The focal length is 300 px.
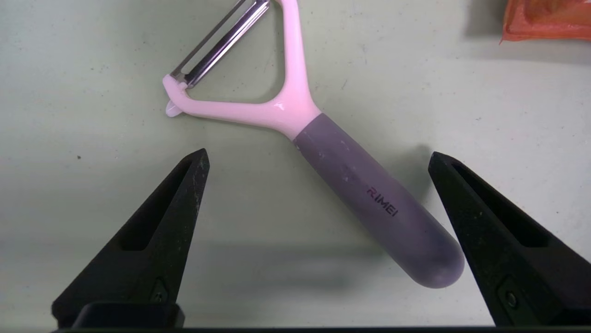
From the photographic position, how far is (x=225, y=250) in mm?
134

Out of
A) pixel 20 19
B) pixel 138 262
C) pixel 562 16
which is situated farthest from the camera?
pixel 20 19

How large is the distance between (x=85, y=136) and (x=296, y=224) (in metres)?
0.102

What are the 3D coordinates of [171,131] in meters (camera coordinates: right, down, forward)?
(-0.055, -0.017, 0.132)

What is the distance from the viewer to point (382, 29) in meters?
0.129

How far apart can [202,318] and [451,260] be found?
0.110 meters

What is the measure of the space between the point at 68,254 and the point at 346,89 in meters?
0.146

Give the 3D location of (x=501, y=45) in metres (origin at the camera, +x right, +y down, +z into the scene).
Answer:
(0.091, -0.054, 0.129)

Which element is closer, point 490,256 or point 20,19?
point 490,256

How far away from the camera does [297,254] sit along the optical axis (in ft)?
0.441

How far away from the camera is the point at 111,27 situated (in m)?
0.129

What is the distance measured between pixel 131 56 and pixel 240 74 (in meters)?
0.049

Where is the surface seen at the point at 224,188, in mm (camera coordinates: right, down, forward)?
(-32, 9, 133)

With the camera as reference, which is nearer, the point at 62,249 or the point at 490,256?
the point at 490,256

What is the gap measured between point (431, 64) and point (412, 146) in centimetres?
3.7

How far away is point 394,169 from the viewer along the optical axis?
0.132 m

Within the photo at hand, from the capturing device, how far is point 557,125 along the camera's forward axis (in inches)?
5.17

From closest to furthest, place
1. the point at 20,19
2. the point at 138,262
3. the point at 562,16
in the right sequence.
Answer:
the point at 138,262 < the point at 562,16 < the point at 20,19

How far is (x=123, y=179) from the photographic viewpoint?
133 mm

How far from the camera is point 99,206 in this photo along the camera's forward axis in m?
0.133

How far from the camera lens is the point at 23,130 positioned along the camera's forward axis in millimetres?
131

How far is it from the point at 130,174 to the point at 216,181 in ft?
0.128

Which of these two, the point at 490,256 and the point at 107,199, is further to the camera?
the point at 107,199
